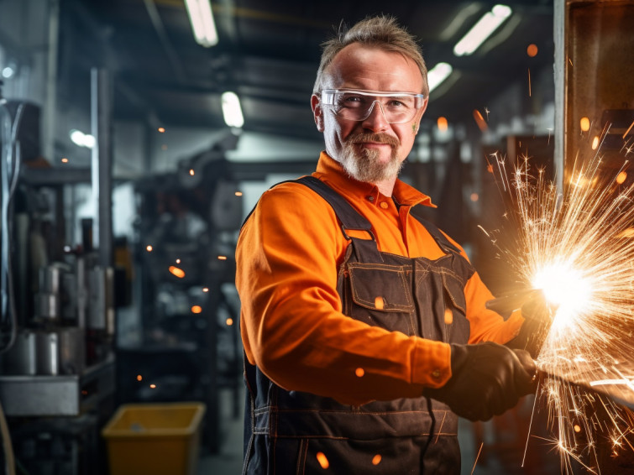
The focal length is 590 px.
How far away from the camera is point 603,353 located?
1.52 meters

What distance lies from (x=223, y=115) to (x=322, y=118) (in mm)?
9757

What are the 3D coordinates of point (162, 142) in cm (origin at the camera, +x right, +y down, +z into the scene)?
(-303, -187, 1155)

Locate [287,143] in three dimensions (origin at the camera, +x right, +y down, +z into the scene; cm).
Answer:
(-62, -197, 1241)

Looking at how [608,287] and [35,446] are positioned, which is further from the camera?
[35,446]

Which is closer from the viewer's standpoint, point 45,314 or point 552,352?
point 552,352

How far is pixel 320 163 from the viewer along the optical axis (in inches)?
68.1

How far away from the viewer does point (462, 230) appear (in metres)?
5.00

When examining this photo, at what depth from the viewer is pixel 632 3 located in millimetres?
1623

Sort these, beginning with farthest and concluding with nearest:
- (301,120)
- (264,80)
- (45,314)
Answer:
(301,120) > (264,80) > (45,314)

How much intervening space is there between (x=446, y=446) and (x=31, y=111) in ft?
8.28

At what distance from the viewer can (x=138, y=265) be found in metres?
6.87

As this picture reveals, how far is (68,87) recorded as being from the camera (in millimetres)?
6834

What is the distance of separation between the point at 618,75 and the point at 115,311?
2818mm

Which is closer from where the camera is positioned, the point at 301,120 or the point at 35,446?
the point at 35,446

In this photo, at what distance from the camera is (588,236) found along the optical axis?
169 cm

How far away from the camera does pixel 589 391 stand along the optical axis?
118 cm

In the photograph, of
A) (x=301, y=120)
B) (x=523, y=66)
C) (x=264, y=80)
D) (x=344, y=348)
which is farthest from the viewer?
(x=301, y=120)

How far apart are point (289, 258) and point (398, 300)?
329 mm

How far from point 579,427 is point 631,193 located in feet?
2.06

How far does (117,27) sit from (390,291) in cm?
633

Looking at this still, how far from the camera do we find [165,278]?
17.3 ft

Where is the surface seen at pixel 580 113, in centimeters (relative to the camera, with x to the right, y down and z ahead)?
(73, -34, 162)
